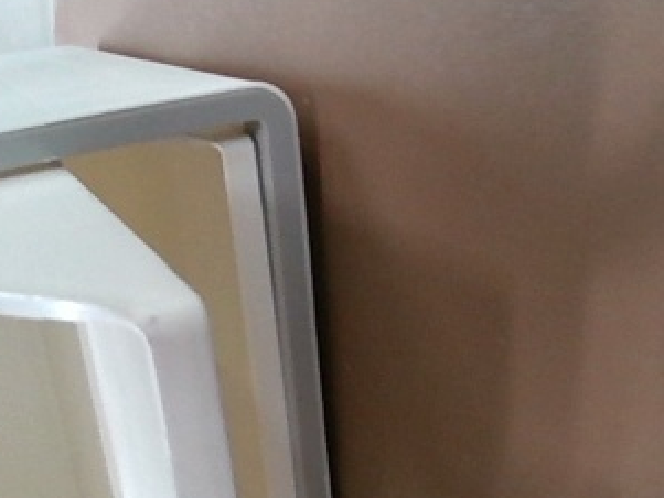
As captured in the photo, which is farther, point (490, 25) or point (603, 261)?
point (490, 25)

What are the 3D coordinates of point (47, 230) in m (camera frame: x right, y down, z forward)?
(-0.071, -0.005, 0.209)

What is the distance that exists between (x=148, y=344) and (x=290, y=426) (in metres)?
0.183

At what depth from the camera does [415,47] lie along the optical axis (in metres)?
0.237

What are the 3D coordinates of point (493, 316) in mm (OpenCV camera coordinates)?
(42, 18, 227)

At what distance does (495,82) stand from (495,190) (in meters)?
0.026

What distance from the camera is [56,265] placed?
183 mm

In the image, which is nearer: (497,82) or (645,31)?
(645,31)

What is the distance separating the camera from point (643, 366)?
0.181m

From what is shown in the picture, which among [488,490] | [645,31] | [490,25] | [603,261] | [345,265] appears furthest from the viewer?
[345,265]

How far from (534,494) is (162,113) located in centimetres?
16.0

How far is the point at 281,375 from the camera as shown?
1.058 feet

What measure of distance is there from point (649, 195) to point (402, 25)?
0.096m

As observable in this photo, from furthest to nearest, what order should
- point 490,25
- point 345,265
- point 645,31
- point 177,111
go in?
1. point 345,265
2. point 177,111
3. point 490,25
4. point 645,31

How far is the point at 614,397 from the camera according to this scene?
0.190 metres

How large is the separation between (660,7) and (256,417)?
0.785 ft

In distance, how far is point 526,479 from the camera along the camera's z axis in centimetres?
22.6

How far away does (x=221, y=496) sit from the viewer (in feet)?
0.571

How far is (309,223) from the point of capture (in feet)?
1.056

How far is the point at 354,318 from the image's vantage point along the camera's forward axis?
30.3 cm

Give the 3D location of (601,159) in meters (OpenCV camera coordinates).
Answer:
(0.056, -0.018, 0.182)

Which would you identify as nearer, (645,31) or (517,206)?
(645,31)

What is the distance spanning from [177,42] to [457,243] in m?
0.241
